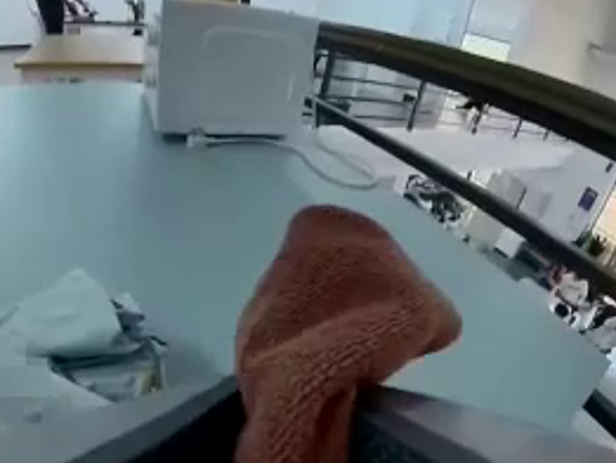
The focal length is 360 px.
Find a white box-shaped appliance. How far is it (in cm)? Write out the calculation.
Location: (223, 69)
Edge pixels: (224, 133), (233, 5)
Apparent size = sqrt((233 - 224)^2 + (133 - 5)^2) = 128 px
Real size ≈ 22.8 cm
Depth = focal length * real size / apparent size = 360 * 22.8 / 128 = 64.1 cm
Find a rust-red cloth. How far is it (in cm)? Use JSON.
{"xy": [338, 312], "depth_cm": 9.5}
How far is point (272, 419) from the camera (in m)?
0.080
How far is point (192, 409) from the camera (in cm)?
8.2
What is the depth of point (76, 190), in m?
0.452
